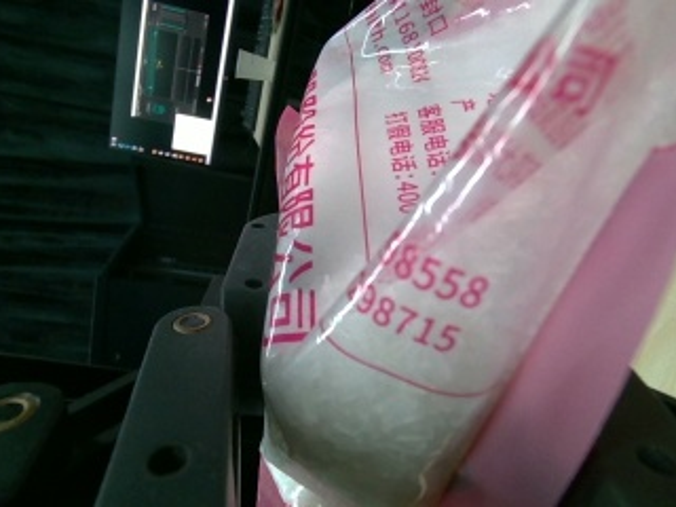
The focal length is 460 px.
Input: What's the distance from my viewpoint to the surface at (480, 305)? [meters]
Output: 0.06
Input: I want to know how far the surface at (94, 248) is from the camera. [meters]
Output: 2.10
Input: How far off is the surface at (391, 440) from the surface at (167, 165)? [meters]
Output: 1.87
Input: Please estimate how far the surface at (229, 205) lies from the surface at (480, 305). [meters]
Output: 1.85
Input: Say which is nearer to the lens: the surface at (167, 165) or the surface at (391, 440).
Output: surface at (391, 440)
Input: Guess how far the surface at (193, 96) is from the lens. [meters]
Output: 1.63
Input: Need depth of the surface at (115, 218) from the camera. [meters]
Output: 2.06
Input: Could you estimate how far the surface at (229, 205) is from the camera? [meters]
Output: 1.84
